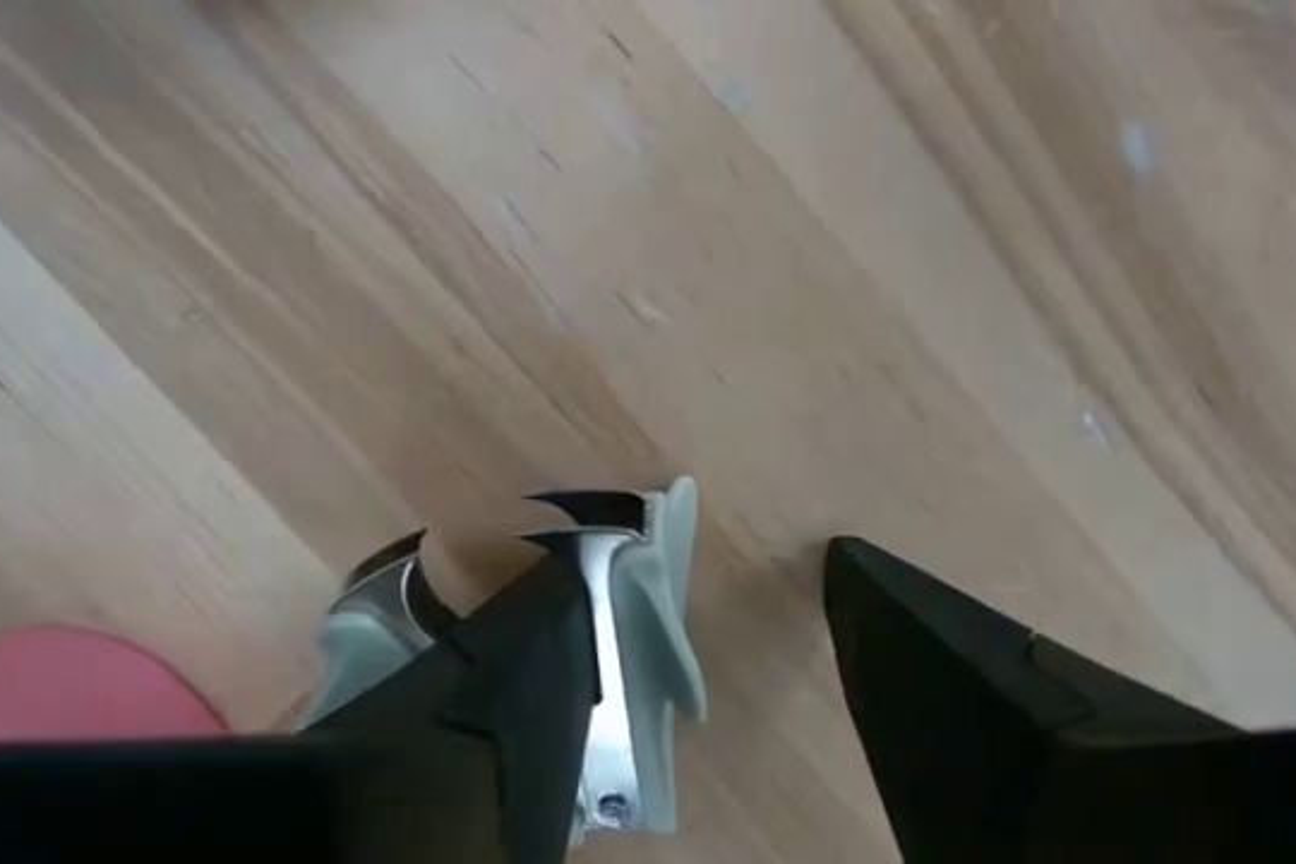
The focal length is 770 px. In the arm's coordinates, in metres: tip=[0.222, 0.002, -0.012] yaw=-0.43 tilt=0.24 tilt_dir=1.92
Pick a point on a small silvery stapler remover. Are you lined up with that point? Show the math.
Small silvery stapler remover: at (656, 598)
Going straight down, the gripper lands at: (727, 557)
Gap right in the image ≈ -0.009 m
Gap up in the image ≈ -0.001 m
Image right, in the arm's axes = (cos(yaw), sin(yaw)) = (cos(-0.43), sin(-0.43)) = (0.909, -0.417)
Image up, in the arm's axes = (-sin(yaw), cos(yaw)) = (0.417, 0.909)
Move = gap right × image right + gap up × image up = -0.009 × (0.909, -0.417) + (-0.001) × (0.417, 0.909) = (-0.009, 0.003) m
Target = tip + move = (0.222, 0.002) + (-0.009, 0.003) = (0.213, 0.005) m
Length of the move = √((-0.009)² + 0.003²) = 0.009 m
Lined up (within 0.02 m)? 0.009 < 0.02, so yes
